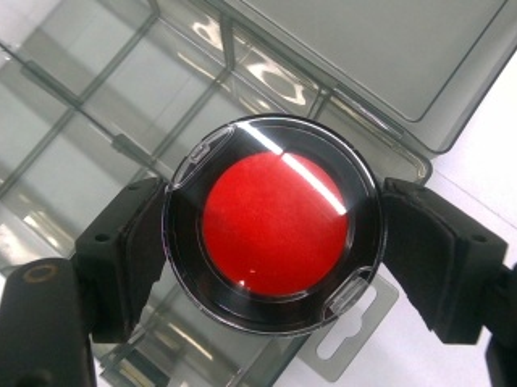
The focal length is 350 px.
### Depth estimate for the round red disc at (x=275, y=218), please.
About 0.084 metres

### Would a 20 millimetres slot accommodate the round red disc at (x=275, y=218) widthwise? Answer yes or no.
No

